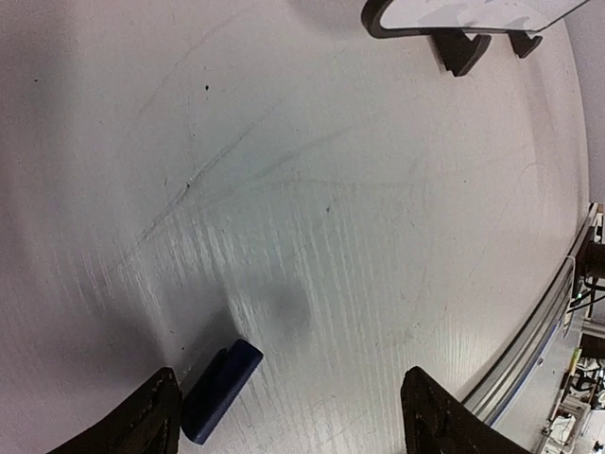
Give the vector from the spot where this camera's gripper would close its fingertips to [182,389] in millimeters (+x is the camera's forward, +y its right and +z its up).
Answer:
(6, -40, -8)

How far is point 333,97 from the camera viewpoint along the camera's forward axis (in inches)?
4.81

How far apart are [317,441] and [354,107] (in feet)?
0.517

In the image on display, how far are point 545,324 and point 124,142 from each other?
0.452 meters

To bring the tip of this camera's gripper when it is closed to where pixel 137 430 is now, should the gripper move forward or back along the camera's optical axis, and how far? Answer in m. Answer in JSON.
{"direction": "back", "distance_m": 0.032}

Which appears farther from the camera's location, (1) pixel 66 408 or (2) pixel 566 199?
(2) pixel 566 199

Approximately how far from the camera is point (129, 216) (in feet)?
0.289

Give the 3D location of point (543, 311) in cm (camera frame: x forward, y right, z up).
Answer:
(28.9, 29.1, -10.6)

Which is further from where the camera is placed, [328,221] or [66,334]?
[328,221]

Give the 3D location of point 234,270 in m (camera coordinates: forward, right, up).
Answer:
(0.107, -0.020, -0.017)

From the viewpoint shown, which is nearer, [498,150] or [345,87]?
[345,87]

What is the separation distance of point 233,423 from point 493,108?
0.837 feet

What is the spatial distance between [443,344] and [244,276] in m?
0.148

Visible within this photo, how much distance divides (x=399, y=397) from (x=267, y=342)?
10.4 cm

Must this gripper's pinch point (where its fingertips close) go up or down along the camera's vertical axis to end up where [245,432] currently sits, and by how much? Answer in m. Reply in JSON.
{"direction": "down", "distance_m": 0.036}

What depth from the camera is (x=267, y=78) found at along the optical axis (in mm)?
107

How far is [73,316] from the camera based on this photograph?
0.080m

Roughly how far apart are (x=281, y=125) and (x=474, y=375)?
0.247 meters

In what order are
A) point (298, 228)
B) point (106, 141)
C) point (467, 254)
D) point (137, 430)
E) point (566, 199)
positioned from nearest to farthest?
point (137, 430) → point (106, 141) → point (298, 228) → point (467, 254) → point (566, 199)

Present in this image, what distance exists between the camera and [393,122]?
0.141m

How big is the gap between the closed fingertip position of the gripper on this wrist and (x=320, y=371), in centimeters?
4.1

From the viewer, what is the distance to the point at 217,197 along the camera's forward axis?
0.102 meters

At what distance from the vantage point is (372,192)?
0.137 meters

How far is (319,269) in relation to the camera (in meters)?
0.125

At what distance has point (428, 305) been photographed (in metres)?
0.167

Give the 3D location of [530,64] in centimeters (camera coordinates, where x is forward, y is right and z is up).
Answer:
(25.4, 25.5, 16.9)

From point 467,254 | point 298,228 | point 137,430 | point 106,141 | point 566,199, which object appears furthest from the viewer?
point 566,199
